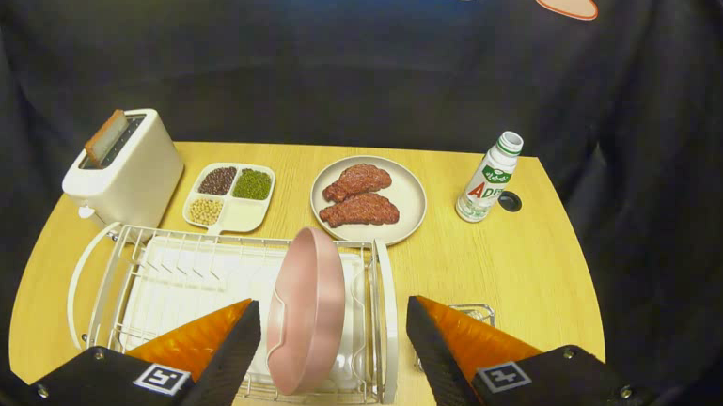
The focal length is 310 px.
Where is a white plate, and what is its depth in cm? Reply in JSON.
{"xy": [406, 191], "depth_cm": 55.8}
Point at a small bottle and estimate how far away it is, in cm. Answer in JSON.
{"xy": [485, 186], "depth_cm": 43.9}
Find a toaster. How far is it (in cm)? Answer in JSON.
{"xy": [117, 184], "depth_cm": 37.7}
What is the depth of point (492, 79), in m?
0.534
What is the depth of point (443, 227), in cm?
50.9
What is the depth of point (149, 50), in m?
0.499
